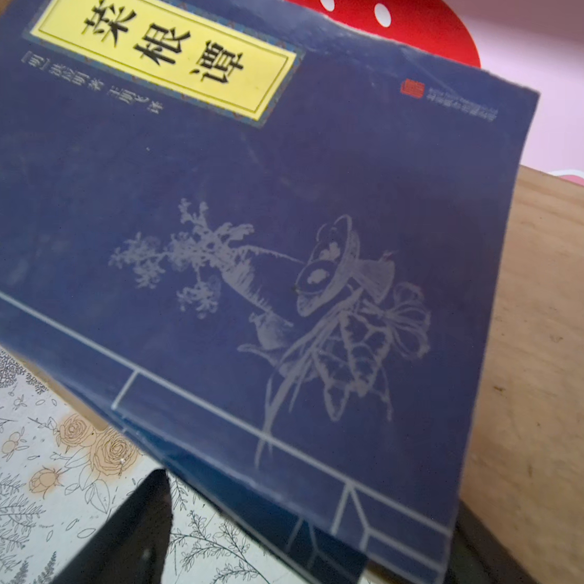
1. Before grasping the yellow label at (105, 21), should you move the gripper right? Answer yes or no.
No
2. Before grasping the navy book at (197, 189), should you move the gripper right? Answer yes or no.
No
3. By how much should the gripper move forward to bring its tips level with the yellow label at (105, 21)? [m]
0.081 metres
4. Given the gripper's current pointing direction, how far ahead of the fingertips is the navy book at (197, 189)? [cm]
3.8 centimetres
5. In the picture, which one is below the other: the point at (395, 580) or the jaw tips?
The point at (395, 580)
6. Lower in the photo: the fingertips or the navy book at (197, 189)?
The fingertips
